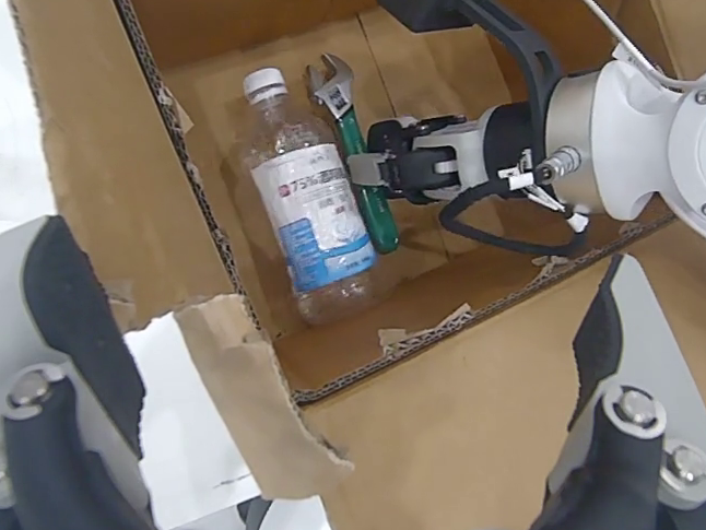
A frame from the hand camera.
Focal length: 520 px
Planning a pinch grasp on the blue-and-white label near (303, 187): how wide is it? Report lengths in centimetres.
My estimate is 6 cm.
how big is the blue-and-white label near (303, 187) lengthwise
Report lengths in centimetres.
Maybe 9 cm.
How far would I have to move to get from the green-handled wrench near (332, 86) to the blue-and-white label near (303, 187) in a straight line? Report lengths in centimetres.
10 cm or so.
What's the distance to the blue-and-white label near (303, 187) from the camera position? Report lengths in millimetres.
It's about 348 mm away.
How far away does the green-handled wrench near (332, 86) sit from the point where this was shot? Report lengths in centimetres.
It's 40 cm away.
